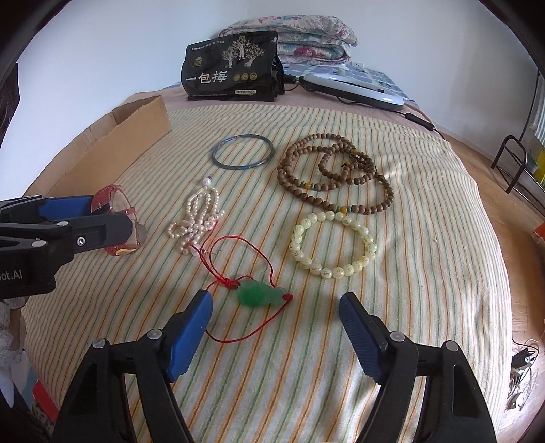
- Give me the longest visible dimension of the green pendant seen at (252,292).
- 3.0 cm
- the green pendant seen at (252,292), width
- 1.4 cm
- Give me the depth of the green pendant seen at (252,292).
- 12.8 cm
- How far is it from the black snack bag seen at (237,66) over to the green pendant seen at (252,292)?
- 42.6 cm
